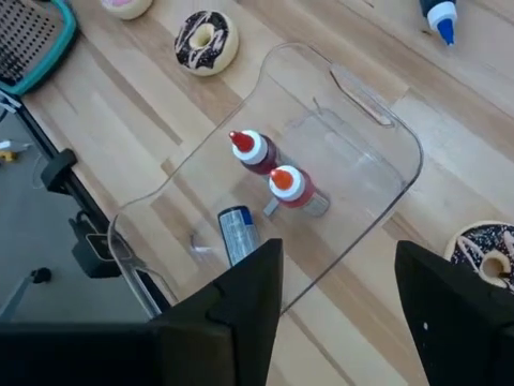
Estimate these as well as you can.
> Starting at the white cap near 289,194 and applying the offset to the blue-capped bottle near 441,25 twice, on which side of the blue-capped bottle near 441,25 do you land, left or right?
right
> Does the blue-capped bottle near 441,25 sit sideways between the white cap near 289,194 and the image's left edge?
no
